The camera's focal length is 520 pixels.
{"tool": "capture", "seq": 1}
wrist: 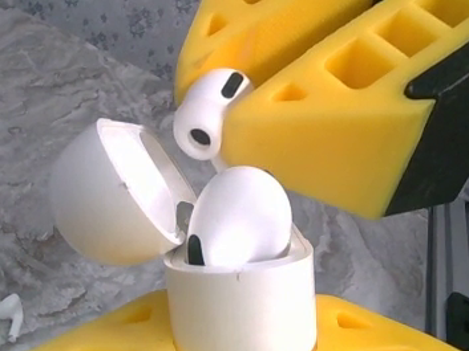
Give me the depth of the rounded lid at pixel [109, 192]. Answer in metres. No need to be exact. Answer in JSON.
{"result_m": 0.08}
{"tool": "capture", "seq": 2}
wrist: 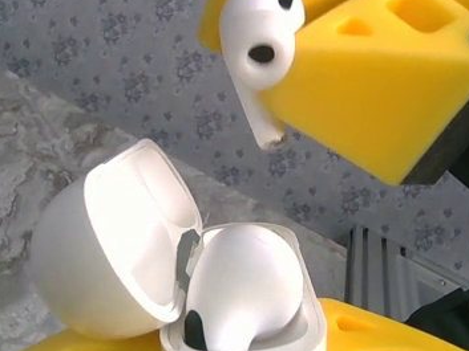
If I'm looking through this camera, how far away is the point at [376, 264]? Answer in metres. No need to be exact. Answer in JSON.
{"result_m": 0.70}
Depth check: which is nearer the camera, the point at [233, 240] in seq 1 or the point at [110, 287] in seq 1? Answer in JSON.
{"result": "point at [233, 240] in seq 1"}
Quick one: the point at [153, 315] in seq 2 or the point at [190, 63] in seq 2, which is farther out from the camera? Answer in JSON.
{"result": "point at [190, 63] in seq 2"}
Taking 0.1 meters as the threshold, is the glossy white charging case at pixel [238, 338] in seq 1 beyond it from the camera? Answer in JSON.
{"result": false}
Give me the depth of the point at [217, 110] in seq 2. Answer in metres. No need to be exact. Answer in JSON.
{"result_m": 0.74}
